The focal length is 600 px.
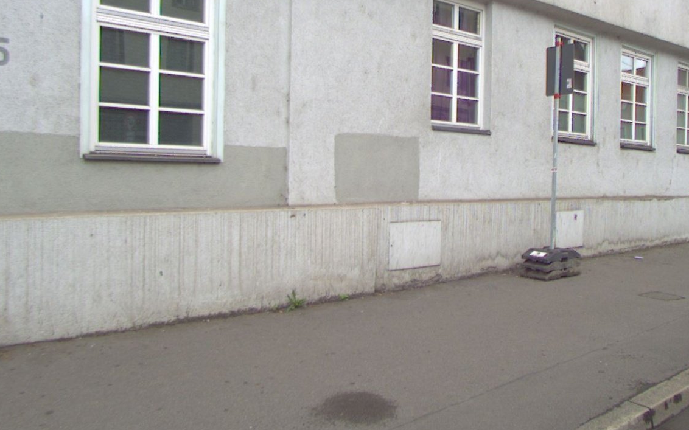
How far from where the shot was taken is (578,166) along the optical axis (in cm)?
909

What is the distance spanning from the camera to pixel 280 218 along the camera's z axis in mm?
5897

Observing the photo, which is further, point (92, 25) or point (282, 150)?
point (282, 150)

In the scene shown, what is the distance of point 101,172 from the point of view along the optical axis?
5083 millimetres

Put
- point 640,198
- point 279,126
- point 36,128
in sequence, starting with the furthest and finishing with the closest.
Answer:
point 640,198, point 279,126, point 36,128

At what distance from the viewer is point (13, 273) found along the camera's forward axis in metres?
4.62

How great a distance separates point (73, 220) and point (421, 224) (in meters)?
3.70

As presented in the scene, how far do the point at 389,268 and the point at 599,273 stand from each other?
3.03 meters

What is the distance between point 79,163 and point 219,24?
174 cm

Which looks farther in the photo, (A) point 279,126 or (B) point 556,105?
(B) point 556,105

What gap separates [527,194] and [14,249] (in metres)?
6.25

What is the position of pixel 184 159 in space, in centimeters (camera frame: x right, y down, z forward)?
(-142, -48, 547)

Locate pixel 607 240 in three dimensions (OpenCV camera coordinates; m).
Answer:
(4.22, 0.40, 9.48)

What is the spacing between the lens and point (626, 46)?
32.4ft

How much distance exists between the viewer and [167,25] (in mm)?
5407

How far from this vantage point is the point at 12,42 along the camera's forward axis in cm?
466

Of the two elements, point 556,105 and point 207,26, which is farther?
point 556,105

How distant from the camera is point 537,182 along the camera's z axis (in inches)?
334

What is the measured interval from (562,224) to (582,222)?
0.58 metres

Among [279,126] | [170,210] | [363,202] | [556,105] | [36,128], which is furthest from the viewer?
[556,105]

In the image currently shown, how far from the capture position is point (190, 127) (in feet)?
18.3

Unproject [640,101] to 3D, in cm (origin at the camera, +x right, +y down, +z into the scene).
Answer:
(525, -193, 1028)

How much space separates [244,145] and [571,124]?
5616 millimetres
